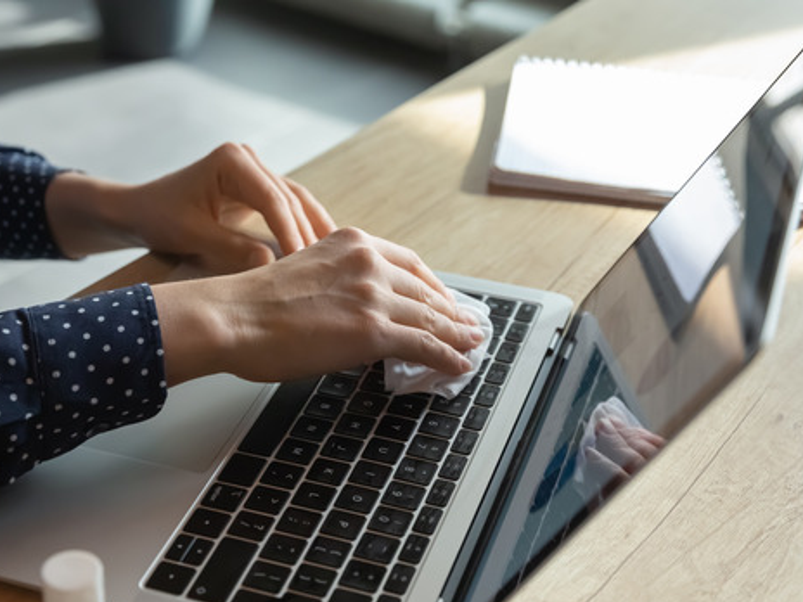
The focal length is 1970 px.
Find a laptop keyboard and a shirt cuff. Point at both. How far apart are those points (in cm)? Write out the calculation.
Laptop keyboard: at (336, 495), depth ≈ 86.7 cm
Shirt cuff: at (99, 362), depth ≈ 86.6 cm
Offset across the image ≈ 12.0 cm
Depth offset = 86.7 - 86.6 = 0.1 cm
Distance = sqrt(offset across the image^2 + depth offset^2) = sqrt(12.0^2 + 0.1^2) = 12.0 cm
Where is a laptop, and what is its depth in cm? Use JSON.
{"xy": [421, 473], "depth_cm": 88.1}
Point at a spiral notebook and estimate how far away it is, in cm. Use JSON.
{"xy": [615, 130], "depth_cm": 118.0}
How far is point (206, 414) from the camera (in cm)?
92.8
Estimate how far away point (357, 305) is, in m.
0.921
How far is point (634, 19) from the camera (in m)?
1.362
